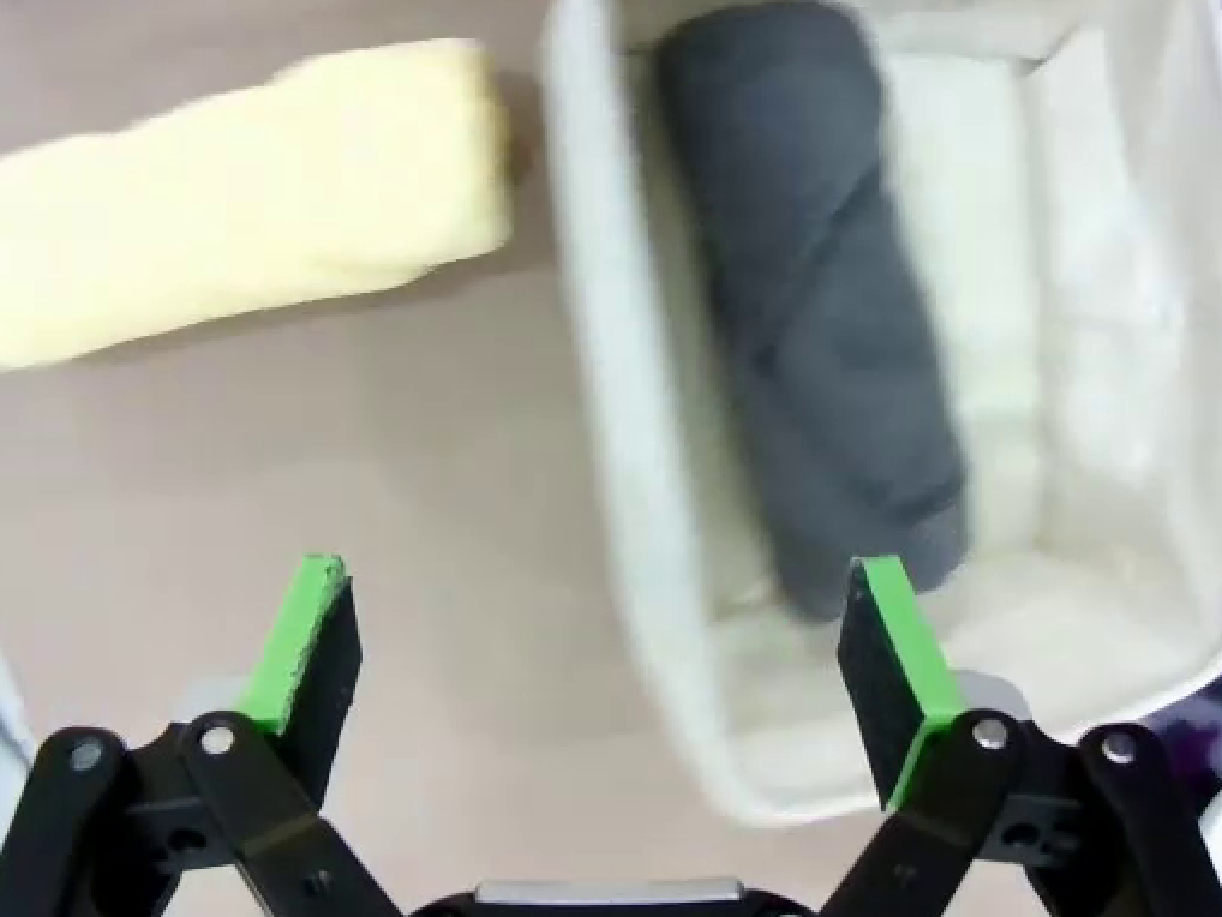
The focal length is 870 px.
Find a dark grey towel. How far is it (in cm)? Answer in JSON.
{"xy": [771, 85], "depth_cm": 26.3}
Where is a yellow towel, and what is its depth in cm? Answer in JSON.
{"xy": [346, 176], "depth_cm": 25.5}
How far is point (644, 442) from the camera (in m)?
0.241
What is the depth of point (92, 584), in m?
0.334
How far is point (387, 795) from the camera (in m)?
0.363
